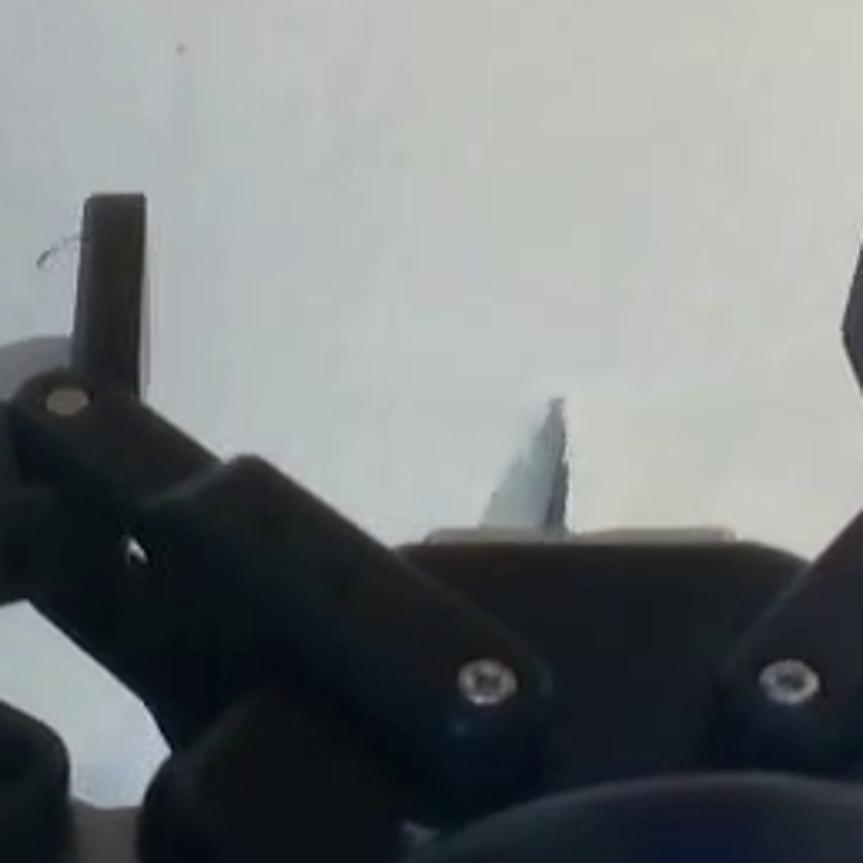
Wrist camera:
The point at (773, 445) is 0.0 cm above the tabletop.
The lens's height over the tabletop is 44.0 cm.
